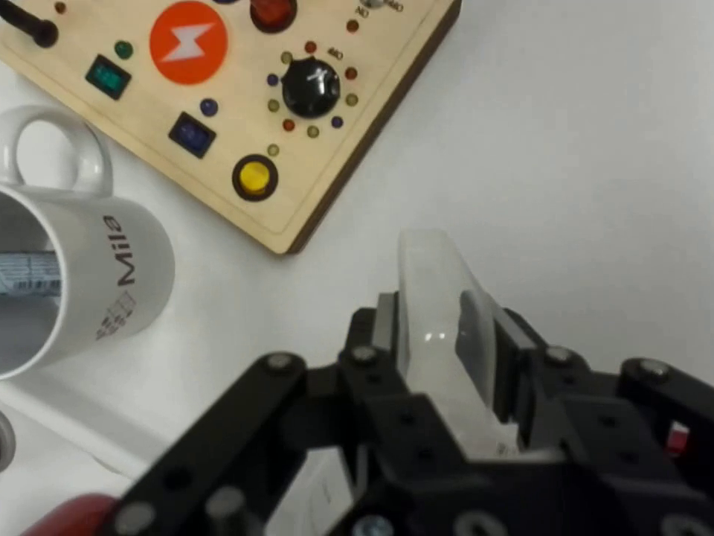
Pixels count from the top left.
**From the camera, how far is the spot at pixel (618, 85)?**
Maybe 28.2 cm.

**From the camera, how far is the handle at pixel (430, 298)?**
Maybe 17.5 cm.

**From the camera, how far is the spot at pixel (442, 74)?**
Maybe 29.3 cm.

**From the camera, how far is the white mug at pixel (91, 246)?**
Maybe 24.2 cm.

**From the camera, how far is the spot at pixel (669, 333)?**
Maybe 28.5 cm.

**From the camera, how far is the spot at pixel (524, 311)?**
Maybe 29.4 cm.

